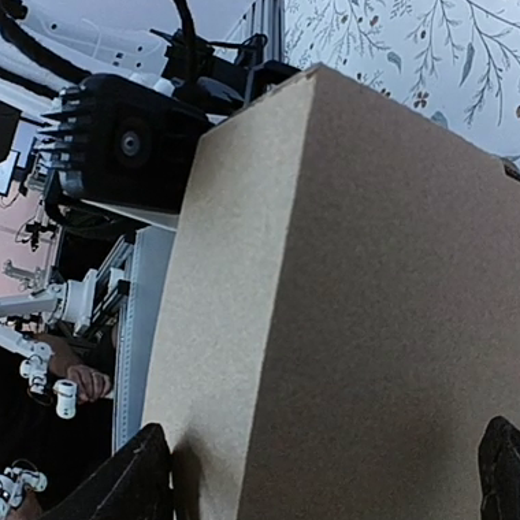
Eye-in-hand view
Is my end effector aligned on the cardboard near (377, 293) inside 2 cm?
Nope
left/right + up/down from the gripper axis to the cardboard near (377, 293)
Right by 1.0 cm; up by 3.5 cm
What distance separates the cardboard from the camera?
8.9 cm
